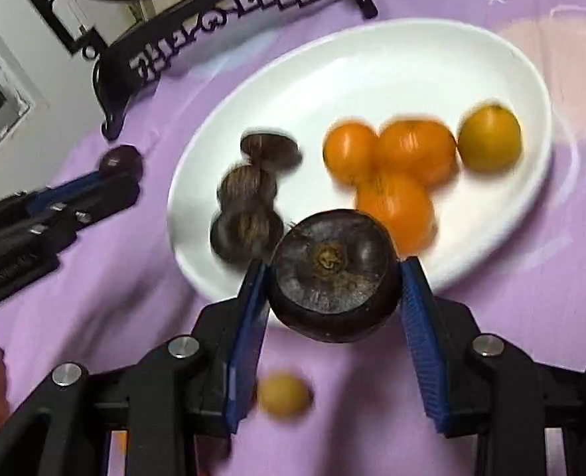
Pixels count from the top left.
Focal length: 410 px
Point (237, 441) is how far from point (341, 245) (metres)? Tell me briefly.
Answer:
The distance separating point (341, 245) and point (237, 441) is roughly 0.135 m.
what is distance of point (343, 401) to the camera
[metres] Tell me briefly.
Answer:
Point (343, 401) has a depth from the camera of 0.183 m.
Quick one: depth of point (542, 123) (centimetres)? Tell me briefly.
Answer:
Point (542, 123) has a depth from the camera of 17.5 cm.
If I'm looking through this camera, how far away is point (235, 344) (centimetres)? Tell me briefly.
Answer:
The distance between the lens and point (235, 344) is 8.3 cm.
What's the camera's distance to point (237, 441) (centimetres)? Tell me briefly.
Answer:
Relative to the camera, point (237, 441) sits at a depth of 19.4 cm.
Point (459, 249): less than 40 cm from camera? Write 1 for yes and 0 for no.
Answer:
1
